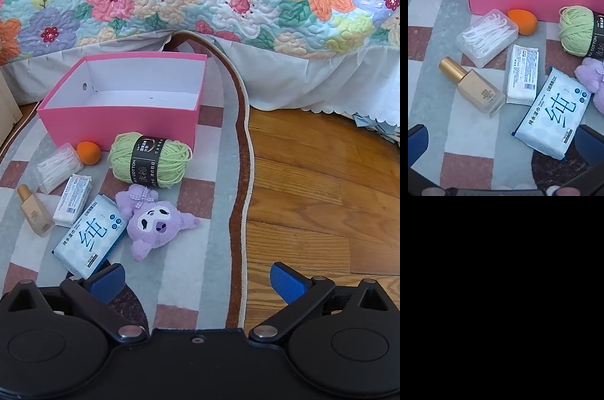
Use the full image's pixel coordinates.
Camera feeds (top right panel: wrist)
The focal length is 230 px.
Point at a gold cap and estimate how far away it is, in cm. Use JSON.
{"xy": [452, 69], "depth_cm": 33.0}
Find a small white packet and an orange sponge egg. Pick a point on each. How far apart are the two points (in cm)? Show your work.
Small white packet: pixel (522, 76), depth ≈ 33.4 cm
Orange sponge egg: pixel (522, 21), depth ≈ 36.5 cm
Offset across the image ≈ 8.8 cm
Depth offset = 36.5 - 33.4 = 3.1 cm
Distance = sqrt(offset across the image^2 + depth offset^2) = sqrt(8.8^2 + 3.1^2) = 9.3 cm
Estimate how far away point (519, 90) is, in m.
0.326
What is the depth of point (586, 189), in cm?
6.1
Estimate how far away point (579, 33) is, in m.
0.328
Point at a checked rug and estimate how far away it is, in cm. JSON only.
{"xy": [466, 165], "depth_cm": 29.7}
